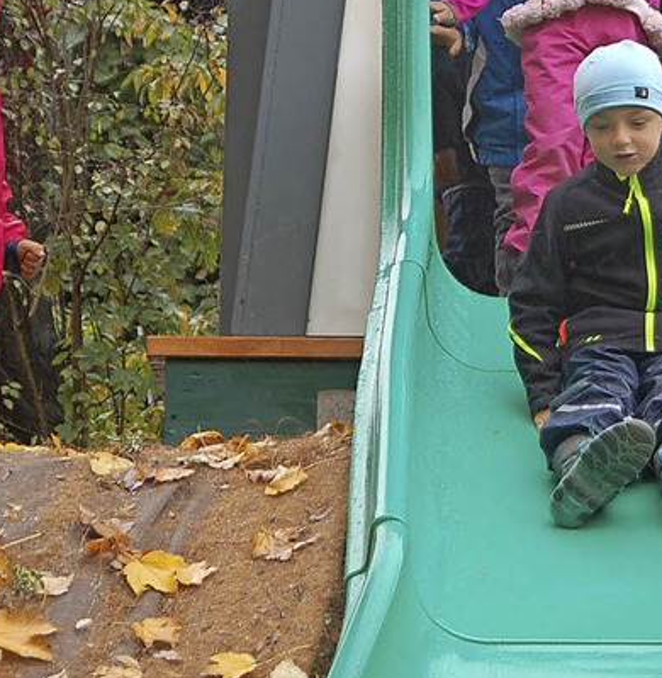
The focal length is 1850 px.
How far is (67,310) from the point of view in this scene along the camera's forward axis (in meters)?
9.36

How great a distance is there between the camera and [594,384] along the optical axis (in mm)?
4234

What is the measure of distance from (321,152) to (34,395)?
3049 mm

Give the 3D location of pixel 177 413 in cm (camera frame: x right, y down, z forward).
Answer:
(-51, 25, 620)

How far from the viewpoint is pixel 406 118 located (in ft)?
18.2

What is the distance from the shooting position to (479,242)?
700cm

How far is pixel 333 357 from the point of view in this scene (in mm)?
6166

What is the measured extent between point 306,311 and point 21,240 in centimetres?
123

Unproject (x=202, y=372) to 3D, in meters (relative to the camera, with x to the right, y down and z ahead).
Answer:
(-0.43, 0.11, 6.19)

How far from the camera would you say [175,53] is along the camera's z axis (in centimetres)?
950

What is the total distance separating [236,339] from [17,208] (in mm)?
2808

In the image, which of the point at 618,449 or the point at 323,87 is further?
the point at 323,87

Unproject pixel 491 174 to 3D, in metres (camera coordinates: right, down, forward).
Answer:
(0.57, -0.58, 6.53)

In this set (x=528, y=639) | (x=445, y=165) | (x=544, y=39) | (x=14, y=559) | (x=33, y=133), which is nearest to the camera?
(x=528, y=639)

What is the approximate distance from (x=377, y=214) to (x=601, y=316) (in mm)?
2355

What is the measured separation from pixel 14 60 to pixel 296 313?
2464 millimetres

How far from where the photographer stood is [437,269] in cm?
530

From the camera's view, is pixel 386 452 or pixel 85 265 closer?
pixel 386 452

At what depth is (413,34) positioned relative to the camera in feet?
18.7

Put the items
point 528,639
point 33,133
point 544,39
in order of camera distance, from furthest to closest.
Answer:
point 33,133 → point 544,39 → point 528,639

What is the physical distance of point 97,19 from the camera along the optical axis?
27.9 ft

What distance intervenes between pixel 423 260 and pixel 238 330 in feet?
5.69

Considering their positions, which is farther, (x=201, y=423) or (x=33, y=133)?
(x=33, y=133)
